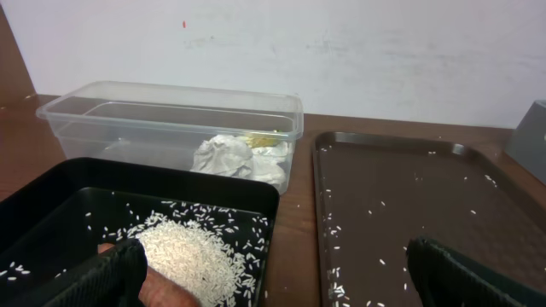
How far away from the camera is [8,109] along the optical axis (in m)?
0.542

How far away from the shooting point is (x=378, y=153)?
1.577 ft

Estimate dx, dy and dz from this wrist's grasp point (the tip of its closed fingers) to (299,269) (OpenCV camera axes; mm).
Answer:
(26, 82, 182)

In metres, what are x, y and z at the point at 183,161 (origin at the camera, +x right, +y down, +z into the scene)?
(-0.112, 0.009, 0.339)

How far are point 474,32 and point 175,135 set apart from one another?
1.884 ft

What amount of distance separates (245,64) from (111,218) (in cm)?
38.3

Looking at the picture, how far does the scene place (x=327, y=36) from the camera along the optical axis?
535 mm

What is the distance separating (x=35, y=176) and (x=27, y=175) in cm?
1.3

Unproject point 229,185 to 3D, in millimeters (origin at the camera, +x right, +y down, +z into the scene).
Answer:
(-55, 37, 330)

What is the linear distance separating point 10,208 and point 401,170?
0.493 m

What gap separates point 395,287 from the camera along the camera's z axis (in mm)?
263

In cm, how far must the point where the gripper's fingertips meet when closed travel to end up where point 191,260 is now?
20.7

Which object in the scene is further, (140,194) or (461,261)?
(140,194)

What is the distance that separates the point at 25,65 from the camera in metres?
0.589

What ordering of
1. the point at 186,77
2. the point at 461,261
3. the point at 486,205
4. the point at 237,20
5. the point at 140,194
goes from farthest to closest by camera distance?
the point at 186,77 → the point at 237,20 → the point at 486,205 → the point at 140,194 → the point at 461,261

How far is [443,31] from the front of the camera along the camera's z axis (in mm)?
523

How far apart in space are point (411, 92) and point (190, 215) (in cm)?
50.9

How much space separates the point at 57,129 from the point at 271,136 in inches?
10.43

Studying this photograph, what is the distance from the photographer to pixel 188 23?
0.532 metres

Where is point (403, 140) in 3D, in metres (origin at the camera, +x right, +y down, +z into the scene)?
(0.236, -0.026, 0.511)

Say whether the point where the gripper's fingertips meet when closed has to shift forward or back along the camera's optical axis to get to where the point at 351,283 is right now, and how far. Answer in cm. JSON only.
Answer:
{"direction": "forward", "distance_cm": 16.9}

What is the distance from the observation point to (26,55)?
1.893 ft

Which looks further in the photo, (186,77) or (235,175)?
(186,77)

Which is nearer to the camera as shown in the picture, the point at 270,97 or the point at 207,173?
the point at 207,173

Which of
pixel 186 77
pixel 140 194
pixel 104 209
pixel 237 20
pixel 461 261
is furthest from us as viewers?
pixel 186 77

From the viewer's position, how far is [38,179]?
30.2cm

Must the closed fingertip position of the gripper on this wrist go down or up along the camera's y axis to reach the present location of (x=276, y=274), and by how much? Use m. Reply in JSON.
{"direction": "down", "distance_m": 0.084}
